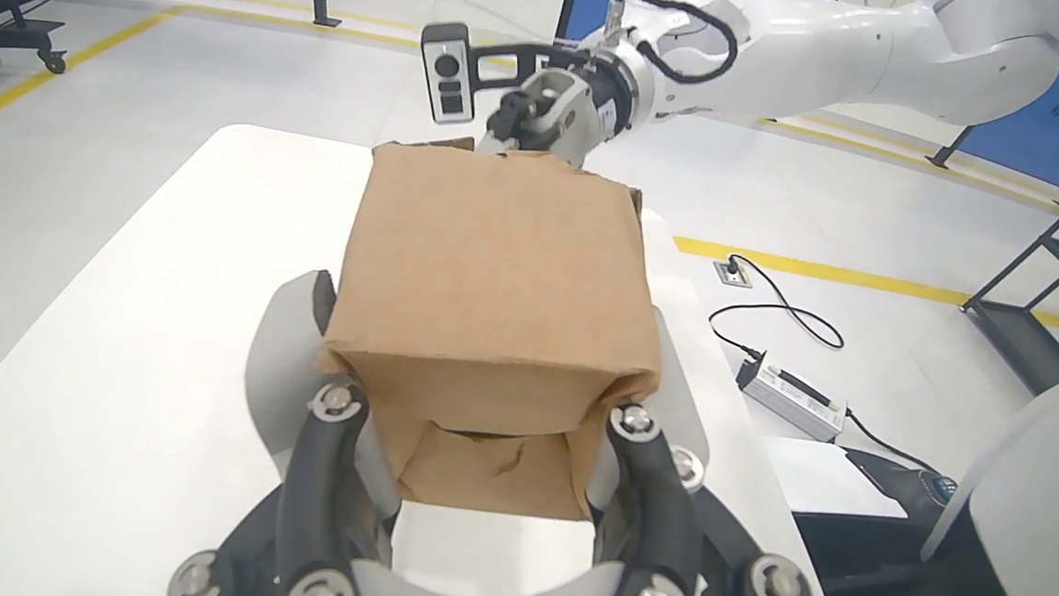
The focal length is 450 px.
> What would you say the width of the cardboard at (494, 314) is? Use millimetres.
71 millimetres
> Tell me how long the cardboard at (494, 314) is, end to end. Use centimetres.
10.1 centimetres
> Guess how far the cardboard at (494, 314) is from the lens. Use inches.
3.8 inches
